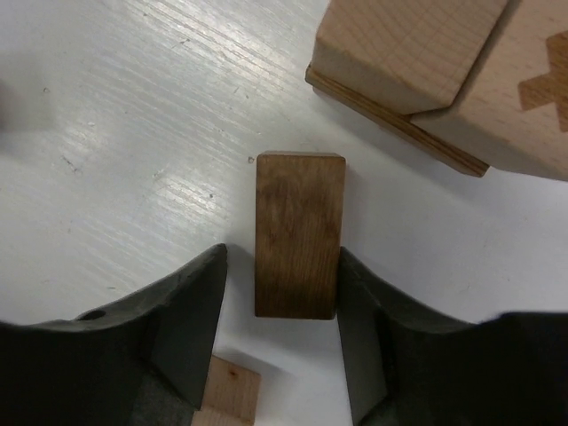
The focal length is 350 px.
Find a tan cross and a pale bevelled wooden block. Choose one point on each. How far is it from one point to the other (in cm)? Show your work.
Tan cross: pixel (537, 84), depth ≈ 6.6 cm
Pale bevelled wooden block: pixel (399, 53), depth ≈ 6.7 cm
Offset in the image plane ≈ 2.7 cm
Depth offset = 6.7 - 6.6 = 0.1 cm
Straight-line distance = √(offset in the image plane² + depth offset²) = √(2.7² + 0.1²) = 2.7 cm
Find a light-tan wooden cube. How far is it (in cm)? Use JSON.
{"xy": [229, 395], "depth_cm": 14.5}
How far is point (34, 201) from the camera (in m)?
0.15
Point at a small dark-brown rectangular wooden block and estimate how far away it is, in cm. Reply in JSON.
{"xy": [298, 222], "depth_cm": 12.0}
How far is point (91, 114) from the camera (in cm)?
14.2
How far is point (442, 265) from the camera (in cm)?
15.3
